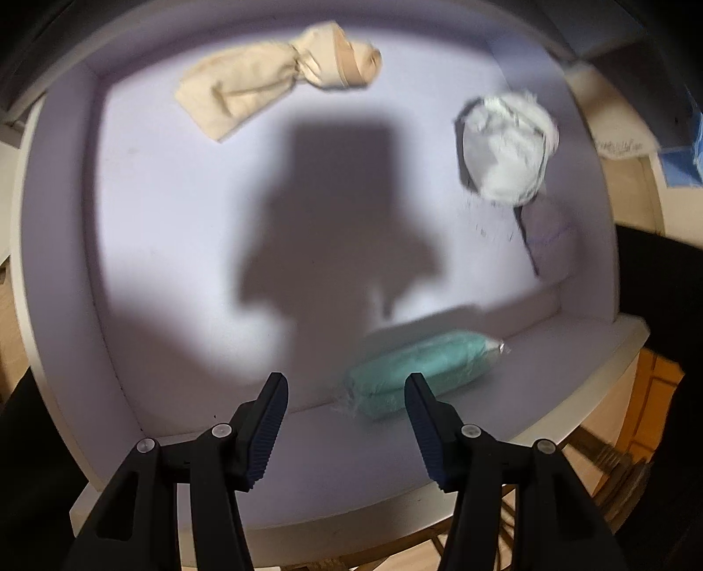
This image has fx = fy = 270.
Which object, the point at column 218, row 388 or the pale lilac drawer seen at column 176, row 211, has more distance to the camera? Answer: The point at column 218, row 388.
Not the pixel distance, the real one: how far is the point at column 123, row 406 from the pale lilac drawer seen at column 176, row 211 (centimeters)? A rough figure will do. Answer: 16 cm.
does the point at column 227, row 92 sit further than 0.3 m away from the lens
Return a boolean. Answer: False
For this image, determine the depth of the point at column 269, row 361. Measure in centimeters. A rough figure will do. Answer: 18 cm.
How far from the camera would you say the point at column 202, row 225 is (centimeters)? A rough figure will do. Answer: 16 cm.
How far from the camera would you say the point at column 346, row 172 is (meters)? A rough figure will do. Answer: 0.17 m.
